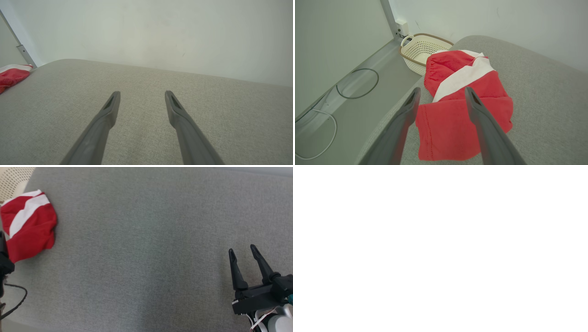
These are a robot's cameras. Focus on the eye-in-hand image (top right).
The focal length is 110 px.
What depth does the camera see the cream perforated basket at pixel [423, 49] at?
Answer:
28.7 inches
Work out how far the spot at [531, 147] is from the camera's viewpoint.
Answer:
5.8 inches
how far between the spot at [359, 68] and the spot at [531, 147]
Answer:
34.9 inches
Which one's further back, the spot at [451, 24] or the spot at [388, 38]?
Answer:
the spot at [388, 38]
